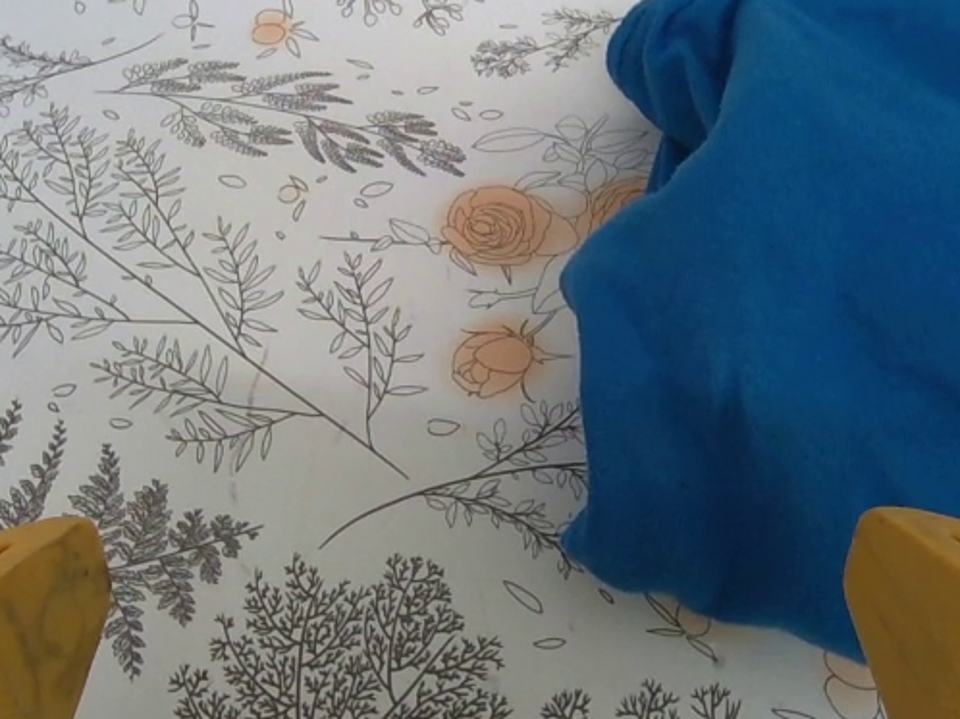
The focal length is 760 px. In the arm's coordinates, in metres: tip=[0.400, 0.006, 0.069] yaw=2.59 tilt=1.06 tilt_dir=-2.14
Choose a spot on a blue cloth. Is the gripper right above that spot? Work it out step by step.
Blue cloth: pixel (829, 319)
Spot straight below the gripper: (469, 642)
Error right in the picture ≈ 0.061 m
Error up in the picture ≈ 0.041 m
Picture right, in the arm's axes = (cos(yaw), sin(yaw)) = (cos(2.59), sin(2.59)) = (-0.852, 0.524)
Picture up, in the arm's axes = (-sin(yaw), cos(yaw)) = (-0.524, -0.852)
Move = error right × picture right + error up × picture up = 0.061 × (-0.852, 0.524) + 0.041 × (-0.524, -0.852) = (-0.073, -0.003) m
Goal = tip + move = (0.400, 0.006) + (-0.073, -0.003) = (0.327, 0.003) m
Distance to move = √((-0.073)² + (-0.003)²) = 0.073 m
Lined up (within 0.02 m)? 0.073 ≥ 0.02, so no
